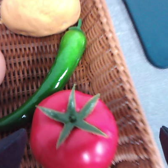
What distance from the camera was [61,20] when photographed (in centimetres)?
22.6

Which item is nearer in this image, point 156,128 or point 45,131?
point 45,131

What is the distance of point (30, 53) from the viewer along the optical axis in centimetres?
24.9

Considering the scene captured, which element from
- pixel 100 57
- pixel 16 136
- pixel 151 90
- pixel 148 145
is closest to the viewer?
pixel 16 136

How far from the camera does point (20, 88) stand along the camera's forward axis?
0.231 m

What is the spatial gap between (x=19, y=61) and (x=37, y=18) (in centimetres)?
6.1

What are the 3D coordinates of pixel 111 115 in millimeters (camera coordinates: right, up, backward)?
(24, -29, -170)

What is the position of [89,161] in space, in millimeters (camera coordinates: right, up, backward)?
(4, -61, -148)

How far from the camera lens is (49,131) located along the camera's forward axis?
0.511 feet

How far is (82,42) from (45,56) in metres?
0.053

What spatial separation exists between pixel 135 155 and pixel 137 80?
11.6cm

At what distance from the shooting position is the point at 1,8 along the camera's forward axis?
215 mm

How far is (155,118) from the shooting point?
253 mm

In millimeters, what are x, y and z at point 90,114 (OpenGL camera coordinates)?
(6, -26, -163)

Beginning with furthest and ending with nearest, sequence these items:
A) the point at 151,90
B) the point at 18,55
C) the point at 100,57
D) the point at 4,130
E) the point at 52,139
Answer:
the point at 151,90, the point at 18,55, the point at 100,57, the point at 4,130, the point at 52,139

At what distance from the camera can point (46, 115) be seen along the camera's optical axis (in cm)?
16.1

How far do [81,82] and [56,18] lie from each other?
0.082 meters

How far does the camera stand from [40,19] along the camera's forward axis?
0.696ft

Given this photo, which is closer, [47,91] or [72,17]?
[47,91]

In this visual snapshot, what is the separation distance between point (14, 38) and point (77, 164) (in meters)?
0.183

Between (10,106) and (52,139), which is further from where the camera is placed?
(10,106)

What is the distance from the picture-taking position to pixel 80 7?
0.792ft

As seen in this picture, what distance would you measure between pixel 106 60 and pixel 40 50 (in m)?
0.090
